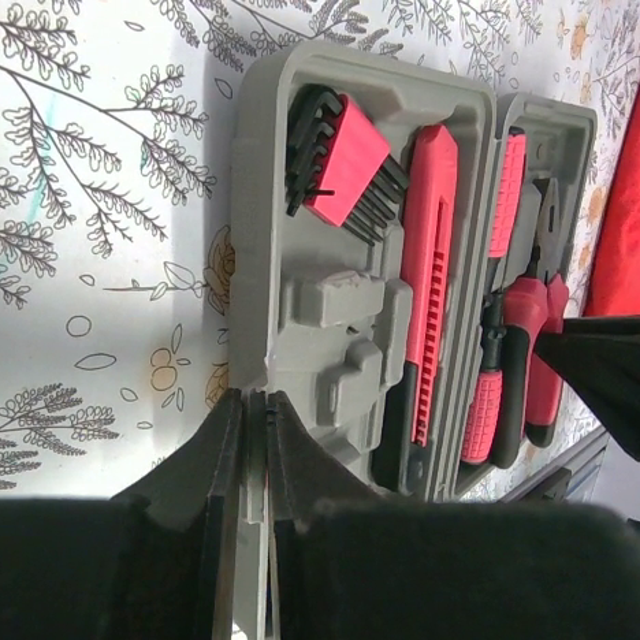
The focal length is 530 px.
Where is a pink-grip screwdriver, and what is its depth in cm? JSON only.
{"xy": [488, 386], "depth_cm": 27.5}
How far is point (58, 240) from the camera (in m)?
0.123
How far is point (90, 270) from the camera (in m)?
0.131
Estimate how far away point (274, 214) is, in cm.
13.7
